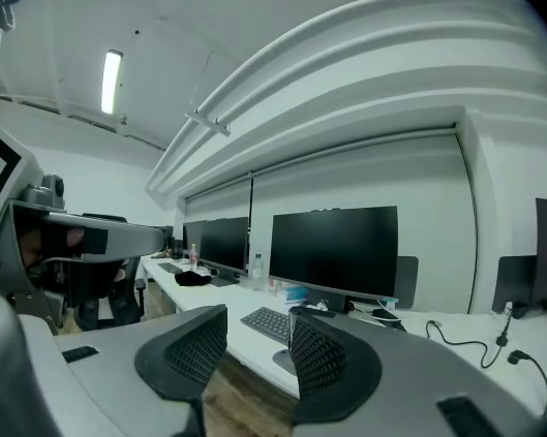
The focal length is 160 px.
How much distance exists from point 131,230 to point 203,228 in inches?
44.87

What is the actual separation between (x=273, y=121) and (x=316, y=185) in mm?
619

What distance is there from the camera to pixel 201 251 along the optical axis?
3.684 feet

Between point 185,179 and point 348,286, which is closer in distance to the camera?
point 348,286

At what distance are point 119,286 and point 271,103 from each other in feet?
5.841

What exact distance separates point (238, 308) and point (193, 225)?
1096mm

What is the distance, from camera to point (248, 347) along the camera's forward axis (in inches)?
13.24

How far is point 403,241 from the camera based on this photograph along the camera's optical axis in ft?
2.578

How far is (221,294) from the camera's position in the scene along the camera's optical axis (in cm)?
72.7

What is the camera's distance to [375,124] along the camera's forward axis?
829 mm

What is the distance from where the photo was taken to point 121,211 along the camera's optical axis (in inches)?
83.66

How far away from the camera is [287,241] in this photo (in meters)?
0.707

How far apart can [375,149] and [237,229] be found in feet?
3.475

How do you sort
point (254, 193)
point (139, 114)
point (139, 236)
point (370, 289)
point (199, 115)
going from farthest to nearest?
point (139, 114)
point (254, 193)
point (199, 115)
point (370, 289)
point (139, 236)

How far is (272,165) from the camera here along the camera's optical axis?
1440mm

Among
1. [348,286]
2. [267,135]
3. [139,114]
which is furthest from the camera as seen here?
[139,114]

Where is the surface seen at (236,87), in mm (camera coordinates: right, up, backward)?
(-217, 840, -822)

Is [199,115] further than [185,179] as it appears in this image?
No

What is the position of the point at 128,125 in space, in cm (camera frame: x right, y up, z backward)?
(-287.9, 198.2, -218.1)

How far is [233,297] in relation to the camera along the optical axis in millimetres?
714

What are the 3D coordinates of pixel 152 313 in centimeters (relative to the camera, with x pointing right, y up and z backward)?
(-152.6, -120.3, -144.1)

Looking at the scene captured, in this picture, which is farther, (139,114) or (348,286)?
(139,114)

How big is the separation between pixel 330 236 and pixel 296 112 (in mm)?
974
